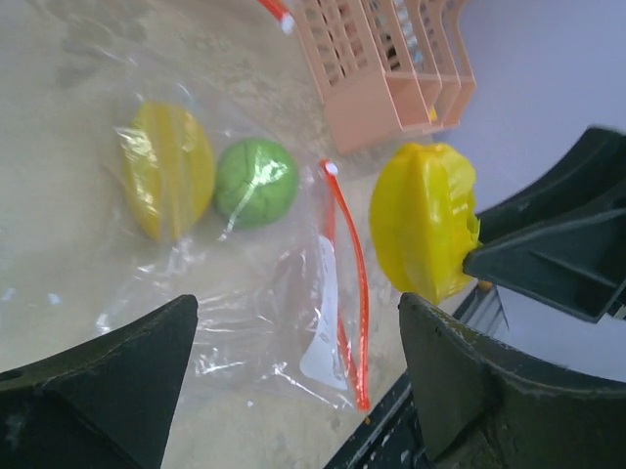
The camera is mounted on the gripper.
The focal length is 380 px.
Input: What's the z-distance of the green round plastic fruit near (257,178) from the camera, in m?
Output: 0.283 m
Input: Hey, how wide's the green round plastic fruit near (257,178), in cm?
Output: 6.5 cm
